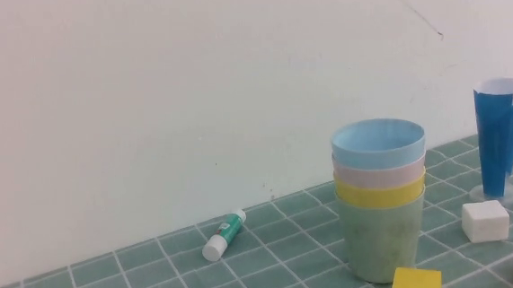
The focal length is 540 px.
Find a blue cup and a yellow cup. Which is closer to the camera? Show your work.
Blue cup: pixel (501, 99), depth ≈ 54.7 cm
Yellow cup: pixel (363, 197), depth ≈ 44.6 cm
Compare the depths: 44.6 < 54.7
Closer to the camera: yellow cup
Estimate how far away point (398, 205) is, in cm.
45.1
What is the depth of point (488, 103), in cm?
55.9
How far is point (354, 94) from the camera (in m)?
0.69
